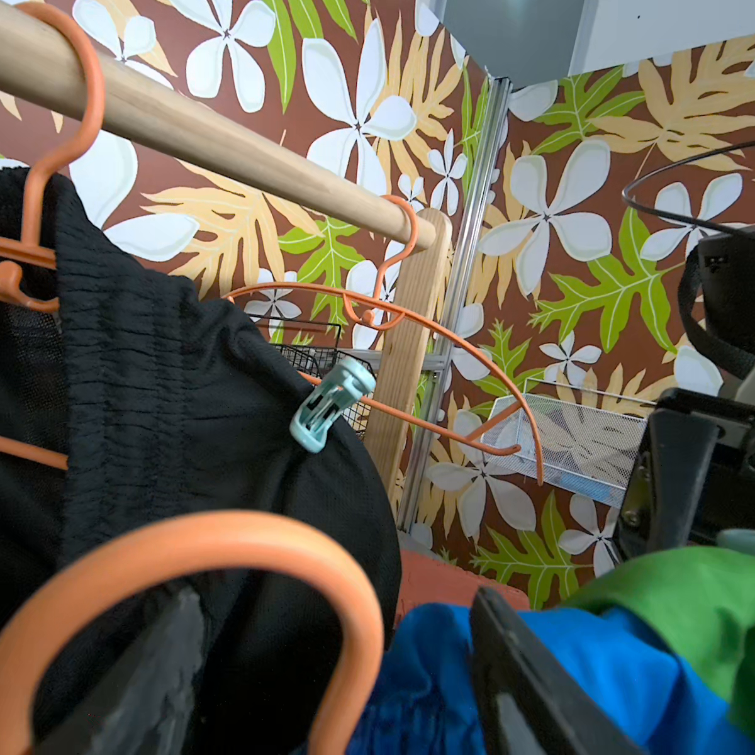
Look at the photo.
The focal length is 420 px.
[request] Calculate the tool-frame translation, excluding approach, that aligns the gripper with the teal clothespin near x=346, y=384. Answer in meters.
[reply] Move 0.004 m right and 0.023 m up.
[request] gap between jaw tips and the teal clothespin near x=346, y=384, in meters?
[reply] Close to 0.064 m.
